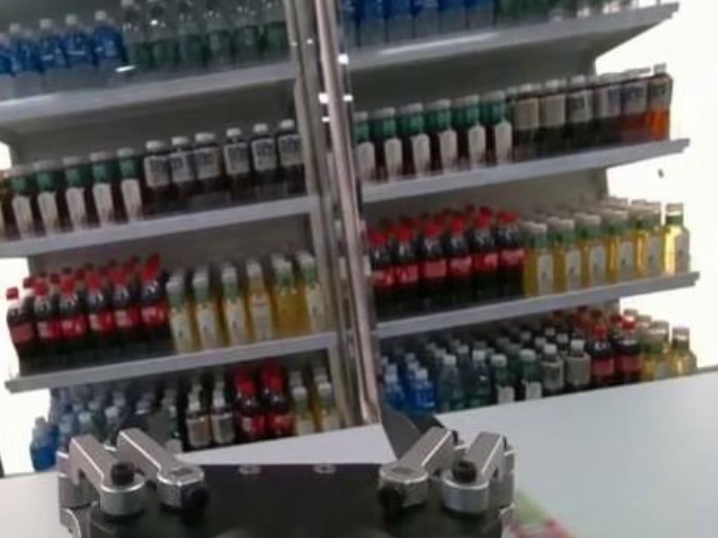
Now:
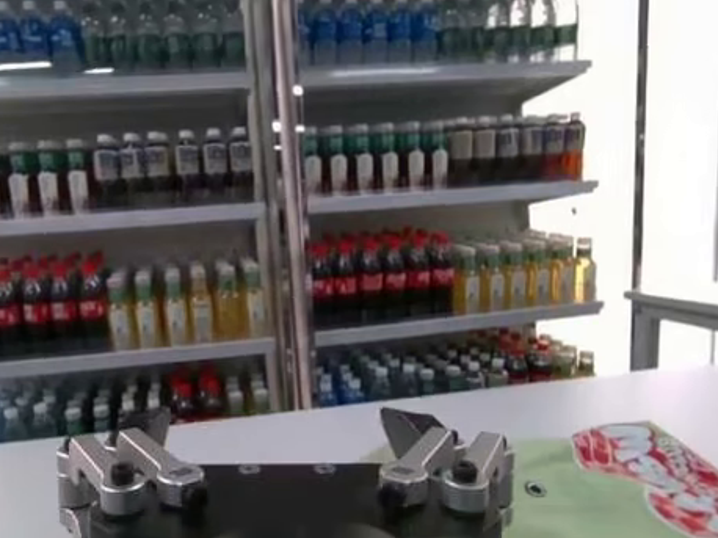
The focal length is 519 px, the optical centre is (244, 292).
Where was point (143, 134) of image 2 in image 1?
[191, 136]
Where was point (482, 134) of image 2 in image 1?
[549, 100]
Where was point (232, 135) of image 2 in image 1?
[280, 129]
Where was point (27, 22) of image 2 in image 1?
[71, 37]
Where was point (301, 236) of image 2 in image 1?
[357, 226]
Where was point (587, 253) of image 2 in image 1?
[677, 220]
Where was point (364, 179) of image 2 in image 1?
[421, 161]
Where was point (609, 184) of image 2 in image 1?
[702, 140]
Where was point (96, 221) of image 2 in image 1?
[151, 228]
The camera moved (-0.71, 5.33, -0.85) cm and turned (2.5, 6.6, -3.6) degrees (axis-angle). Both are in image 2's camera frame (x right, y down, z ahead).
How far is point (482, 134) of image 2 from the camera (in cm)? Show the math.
Match in image 1: (549, 100)
Lens distortion: small
Without the rotation = (549, 100) rotated by (-2.5, -6.6, 3.6) degrees = (480, 152)
Parallax in y = 152 - 134 = 18 px
Pixels from centre = 152 - 292 = -140 px
Depth = (focal length × move down - pixels from centre × move ahead) / parallax = (519 × 5.33 - (-140) × (-0.85)) / 18 = (2766.27 - 119) / 18 = 2647.27 / 18 = 147.1 cm
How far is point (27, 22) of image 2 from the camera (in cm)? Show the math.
Match in image 1: (71, 37)
Lens distortion: small
Without the rotation = (71, 37) rotated by (-2.5, -6.6, 3.6) degrees = (23, 42)
Parallax in y = 42 - 22 = 20 px
Pixels from centre = 42 - 292 = -250 px
Depth = (focal length × move down - pixels from centre × move ahead) / parallax = (519 × 5.33 - (-250) × (-0.85)) / 20 = (2766.27 - 212.5) / 20 = 2553.77 / 20 = 127.7 cm
